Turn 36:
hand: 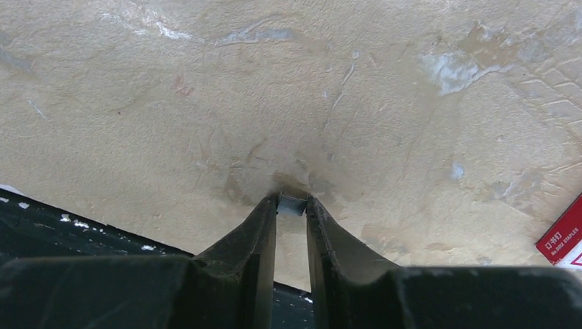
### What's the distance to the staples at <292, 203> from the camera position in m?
0.15 m.

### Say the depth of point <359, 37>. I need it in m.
0.11 m.

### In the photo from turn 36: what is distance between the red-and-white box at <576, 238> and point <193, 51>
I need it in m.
0.19 m.

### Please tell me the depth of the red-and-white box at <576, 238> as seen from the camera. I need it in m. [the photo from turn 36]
0.15 m.

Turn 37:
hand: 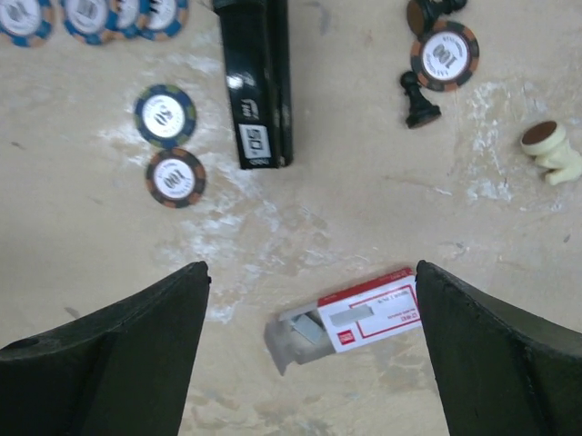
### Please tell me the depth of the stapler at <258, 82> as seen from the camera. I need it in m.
0.20 m.

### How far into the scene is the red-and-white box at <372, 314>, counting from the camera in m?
0.26 m.

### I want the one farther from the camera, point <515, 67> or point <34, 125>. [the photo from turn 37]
Point <34, 125>.

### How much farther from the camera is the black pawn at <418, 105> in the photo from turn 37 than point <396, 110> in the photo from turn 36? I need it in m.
0.10 m.

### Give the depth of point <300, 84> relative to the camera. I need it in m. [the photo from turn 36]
0.12 m.

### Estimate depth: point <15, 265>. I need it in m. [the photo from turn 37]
0.30 m.

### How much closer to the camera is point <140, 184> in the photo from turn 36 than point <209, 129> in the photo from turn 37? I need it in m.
0.11 m.

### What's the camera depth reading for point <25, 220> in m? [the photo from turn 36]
0.15 m.

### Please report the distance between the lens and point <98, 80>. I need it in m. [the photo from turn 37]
0.26 m.

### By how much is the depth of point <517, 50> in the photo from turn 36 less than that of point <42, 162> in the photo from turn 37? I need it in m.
0.17 m.

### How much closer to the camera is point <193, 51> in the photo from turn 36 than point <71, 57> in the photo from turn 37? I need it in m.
0.15 m.

